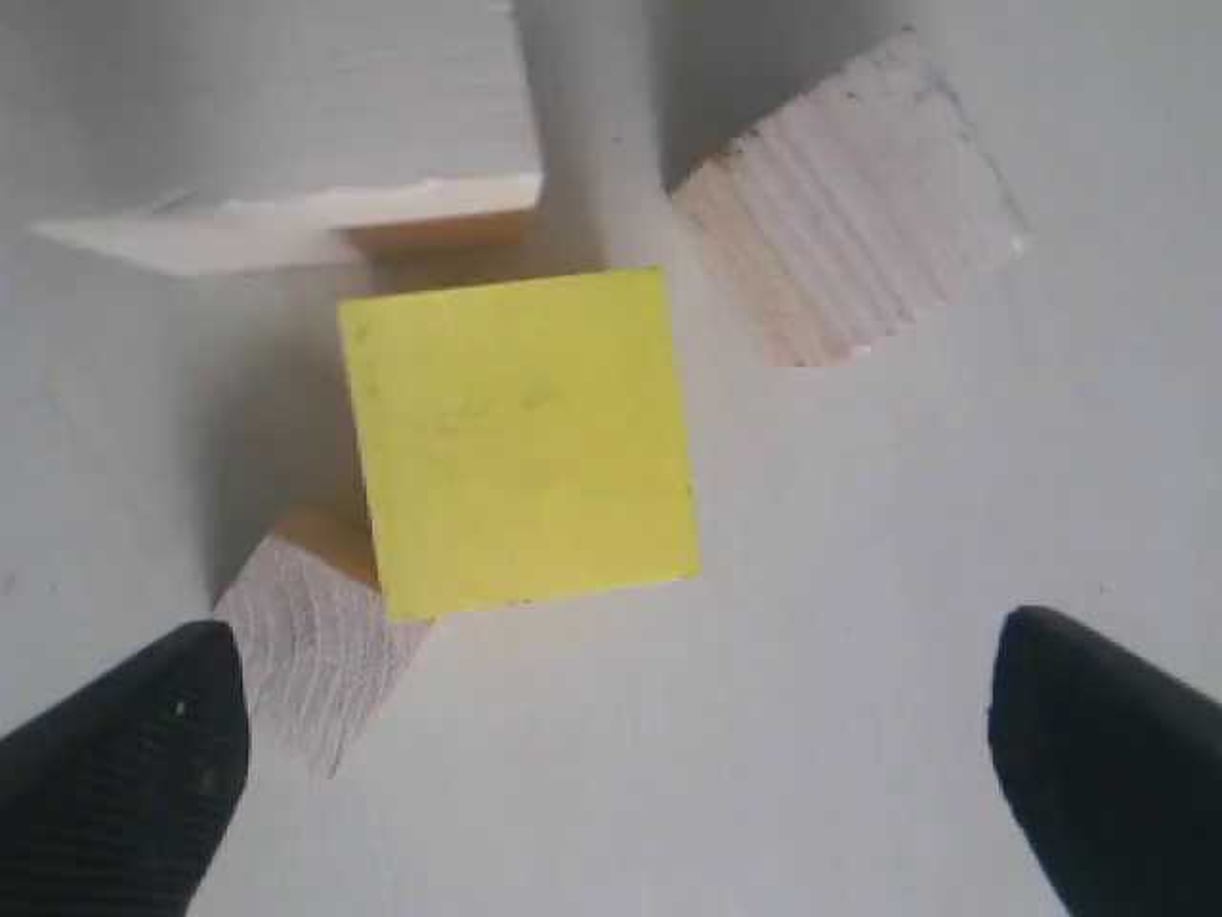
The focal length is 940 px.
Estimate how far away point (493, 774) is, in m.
0.234
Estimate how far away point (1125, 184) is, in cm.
25.3
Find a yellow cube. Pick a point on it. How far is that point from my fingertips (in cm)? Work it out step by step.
Where the fingertips would meet: at (620, 686), depth ≈ 12.0 cm
Yellow cube: at (520, 405), depth ≈ 17.2 cm
Ahead = object depth - fingertip depth = 17.2 - 12.0 = 5.2 cm
Right of the fingertips ≈ -1.8 cm
Down from the fingertips ≈ -3.7 cm
Straight-line distance = √(ahead² + right² + down²) = √(5.2² + (-1.8)² + (-3.7)²) = 6.6 cm
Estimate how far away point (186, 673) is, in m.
0.104
